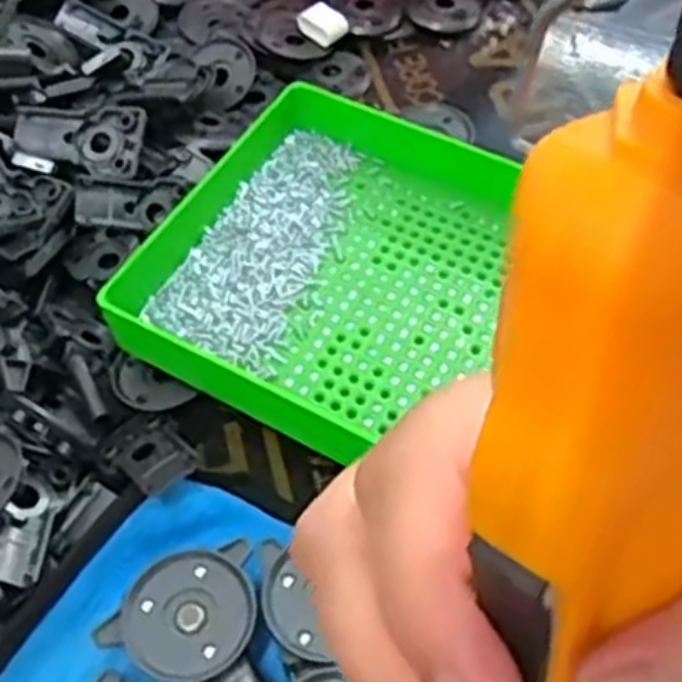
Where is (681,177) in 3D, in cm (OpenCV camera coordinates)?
(3.7, -1.8, 11.1)

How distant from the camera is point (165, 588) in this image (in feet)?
1.154

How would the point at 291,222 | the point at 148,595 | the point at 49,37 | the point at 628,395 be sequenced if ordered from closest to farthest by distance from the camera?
the point at 628,395
the point at 148,595
the point at 291,222
the point at 49,37

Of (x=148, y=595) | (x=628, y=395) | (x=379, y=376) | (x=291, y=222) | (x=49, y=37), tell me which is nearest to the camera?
(x=628, y=395)

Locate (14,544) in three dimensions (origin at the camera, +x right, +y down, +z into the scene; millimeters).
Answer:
(-114, 71, 367)

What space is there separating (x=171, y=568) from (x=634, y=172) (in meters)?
0.275

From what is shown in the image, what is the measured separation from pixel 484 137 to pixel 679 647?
39.1 centimetres

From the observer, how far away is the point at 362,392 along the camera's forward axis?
40.4 centimetres

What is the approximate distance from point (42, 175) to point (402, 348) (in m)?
0.177

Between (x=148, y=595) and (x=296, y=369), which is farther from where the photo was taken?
(x=296, y=369)

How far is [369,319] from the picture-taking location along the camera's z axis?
422 mm

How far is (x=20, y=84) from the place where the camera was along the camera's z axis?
472 millimetres

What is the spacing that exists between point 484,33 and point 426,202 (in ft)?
0.489

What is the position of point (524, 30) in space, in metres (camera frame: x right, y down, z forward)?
(0.101, -0.170, 0.555)

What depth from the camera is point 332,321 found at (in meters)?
0.422

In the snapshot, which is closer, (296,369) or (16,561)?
(16,561)

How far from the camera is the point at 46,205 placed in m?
0.440

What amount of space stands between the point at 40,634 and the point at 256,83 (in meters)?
0.297

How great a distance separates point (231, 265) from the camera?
0.434 metres

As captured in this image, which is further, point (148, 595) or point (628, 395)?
point (148, 595)

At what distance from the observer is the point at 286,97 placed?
46.5 cm

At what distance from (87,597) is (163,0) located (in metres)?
0.349

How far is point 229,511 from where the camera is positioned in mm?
390
